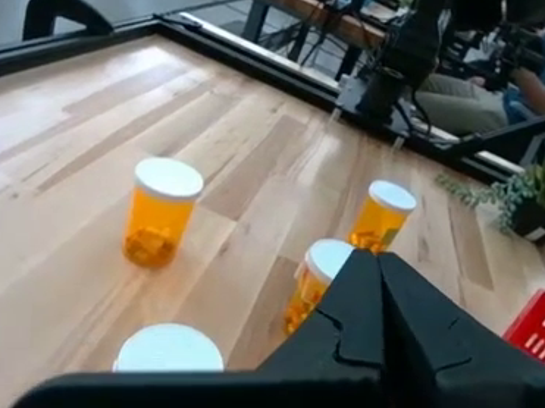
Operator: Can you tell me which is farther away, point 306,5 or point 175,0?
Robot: point 175,0
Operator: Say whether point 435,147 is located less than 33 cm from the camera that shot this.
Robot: no
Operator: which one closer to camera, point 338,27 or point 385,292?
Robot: point 385,292
